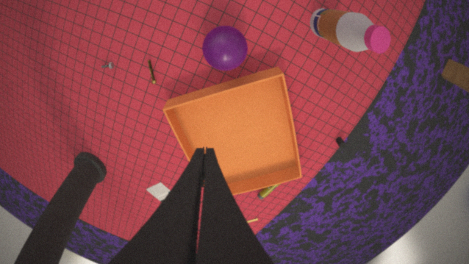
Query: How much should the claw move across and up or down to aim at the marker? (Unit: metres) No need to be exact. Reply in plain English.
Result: It needs 0.11 m to the right and 0.32 m down.
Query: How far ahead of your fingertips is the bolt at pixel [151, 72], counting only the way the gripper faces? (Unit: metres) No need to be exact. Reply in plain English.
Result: 0.26 m ahead.
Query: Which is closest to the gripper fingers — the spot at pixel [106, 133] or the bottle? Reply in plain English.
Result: The bottle is closer.
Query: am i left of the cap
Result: yep
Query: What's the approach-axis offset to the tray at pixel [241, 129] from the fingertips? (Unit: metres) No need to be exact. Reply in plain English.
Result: Estimated 0.26 m.
